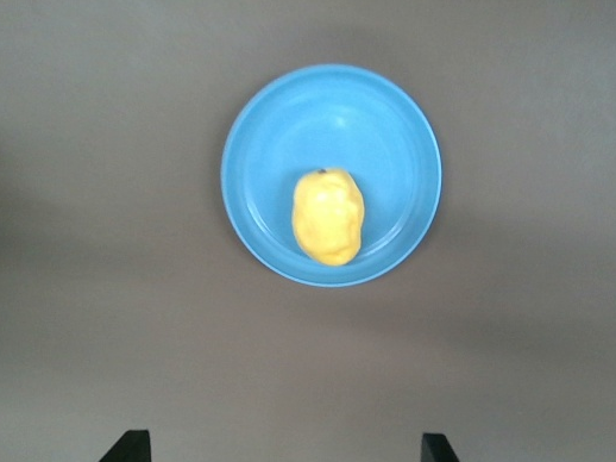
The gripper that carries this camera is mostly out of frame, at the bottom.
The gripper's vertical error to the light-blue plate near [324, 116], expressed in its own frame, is 17.3cm up.
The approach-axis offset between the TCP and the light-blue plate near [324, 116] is 27.2cm.
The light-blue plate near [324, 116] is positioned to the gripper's right.
